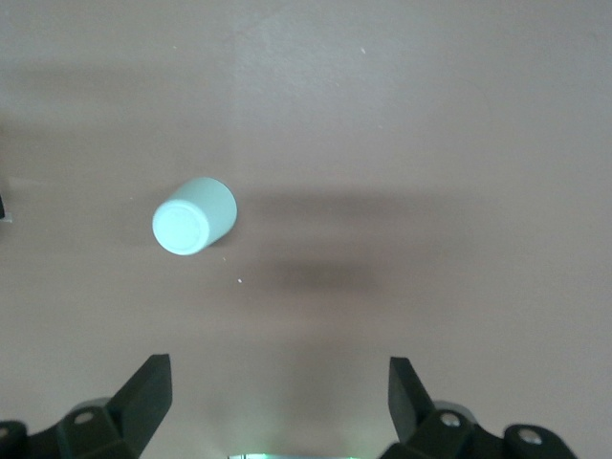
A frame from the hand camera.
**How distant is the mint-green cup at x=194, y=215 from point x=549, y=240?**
40.6 centimetres.

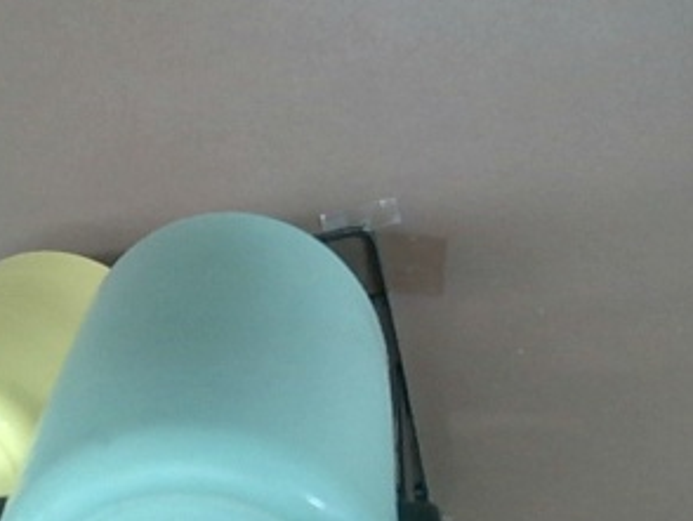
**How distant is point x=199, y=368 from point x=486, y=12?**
24.3 centimetres.

